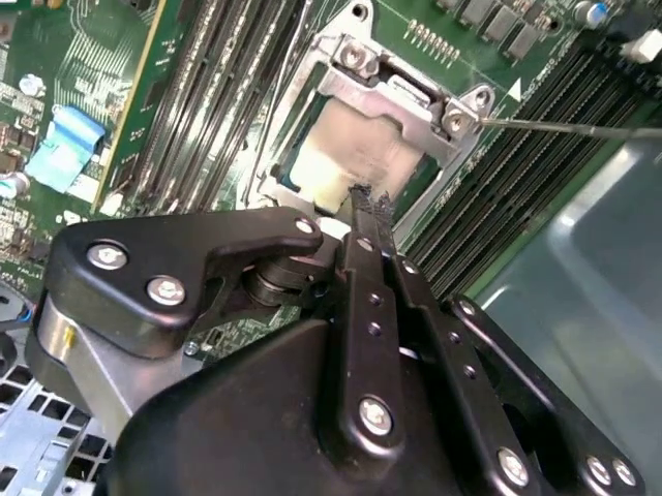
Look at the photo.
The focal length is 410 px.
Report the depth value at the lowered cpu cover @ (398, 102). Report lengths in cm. 15.1cm
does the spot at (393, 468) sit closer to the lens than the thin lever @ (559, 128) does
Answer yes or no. yes
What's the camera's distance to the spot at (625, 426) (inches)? 4.8in
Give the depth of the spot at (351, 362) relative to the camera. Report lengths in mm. 71mm
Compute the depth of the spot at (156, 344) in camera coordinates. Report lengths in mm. 68mm
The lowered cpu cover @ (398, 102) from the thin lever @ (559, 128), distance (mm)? 55mm
